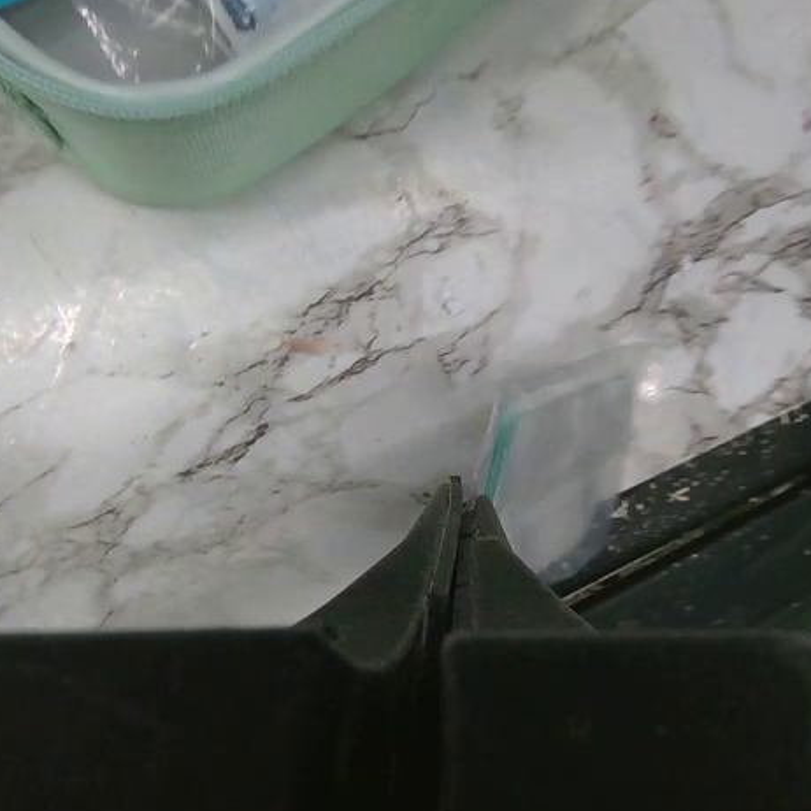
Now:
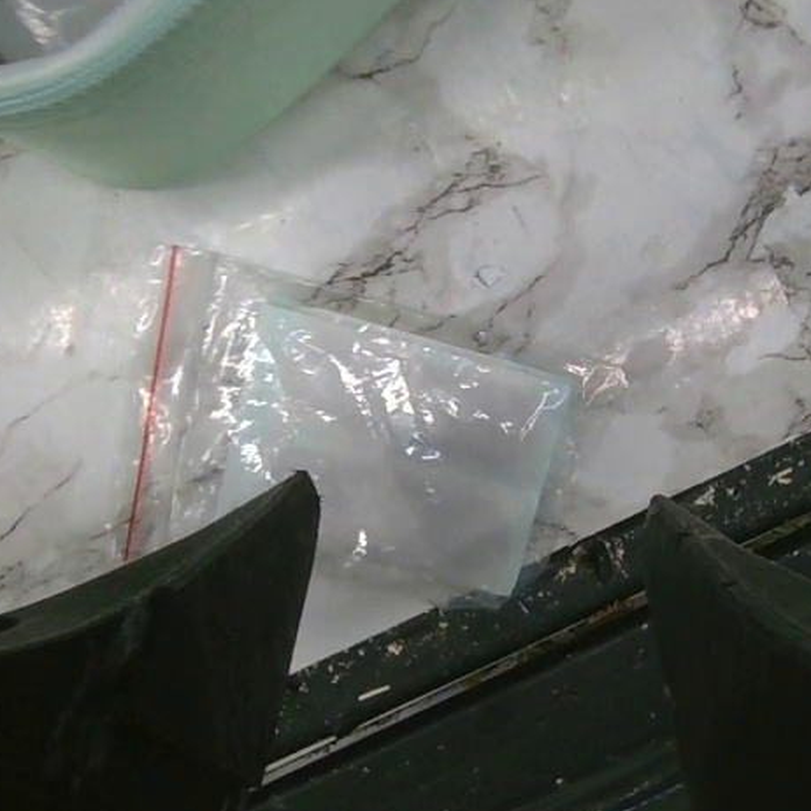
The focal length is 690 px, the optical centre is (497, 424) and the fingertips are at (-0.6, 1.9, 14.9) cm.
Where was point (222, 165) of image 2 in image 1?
[233, 195]
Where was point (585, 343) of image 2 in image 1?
[529, 368]
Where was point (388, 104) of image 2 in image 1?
[378, 161]
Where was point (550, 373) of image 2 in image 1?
[500, 392]
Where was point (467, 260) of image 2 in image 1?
[436, 293]
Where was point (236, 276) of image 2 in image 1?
[234, 291]
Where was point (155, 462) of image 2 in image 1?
[141, 456]
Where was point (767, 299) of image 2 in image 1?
[670, 342]
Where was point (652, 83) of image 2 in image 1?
[584, 168]
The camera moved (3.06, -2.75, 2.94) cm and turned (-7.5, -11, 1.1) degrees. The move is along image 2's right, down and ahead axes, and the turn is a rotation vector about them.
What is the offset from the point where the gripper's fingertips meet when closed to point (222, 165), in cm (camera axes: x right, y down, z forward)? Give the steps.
Match in image 1: (233, 195)
Lens distortion: small
Without the rotation = (233, 195) rotated by (7.5, 11, -1.1) degrees = (362, 109)
Shift in x = 362 - 222 = 140 px
Pixels from centre = 362 - 497 = -135 px
Depth = (focal length · move right - pixels from centre · move ahead) / shift = (690 · 3.06 - (-135) · 2.94) / 140 = (2111.4 - (-396.9)) / 140 = 2508.3 / 140 = 17.9 cm
Right of the camera = (x - centre x) · depth / focal length = (222 - 497) · 17.9 / 690 = -7.1 cm
Down from the camera = (y - centre y) · depth / focal length = (165 - 424) · 17.9 / 690 = -6.7 cm
Offset = (right, down, depth) - fingertips = (-7.1, -6.7, 17.9) - (-0.6, 1.9, 14.9) = (-6.5, -8.6, 3.0) cm
Between the fingers? no
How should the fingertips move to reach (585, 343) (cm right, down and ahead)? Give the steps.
Match in image 1: (529, 368)
Lens distortion: small
Without the rotation = (529, 368) rotated by (7.5, 11, -1.1) degrees = (665, 270)
Shift in x = 665 - 585 = 80 px
Pixels from centre = 665 - 497 = 168 px
Depth = (focal length · move right - pixels from centre · move ahead) / shift = (690 · 3.06 - 168 · 2.94) / 80 = (2111.4 - 493.92) / 80 = 1617.48 / 80 = 20.2 cm
Right of the camera = (x - centre x) · depth / focal length = (585 - 497) · 20.2 / 690 = 2.6 cm
Down from the camera = (y - centre y) · depth / focal length = (343 - 424) · 20.2 / 690 = -2.4 cm
Offset = (right, down, depth) - fingertips = (2.6, -2.4, 20.2) - (-0.6, 1.9, 14.9) = (3.2, -4.3, 5.3) cm
Between the fingers? no
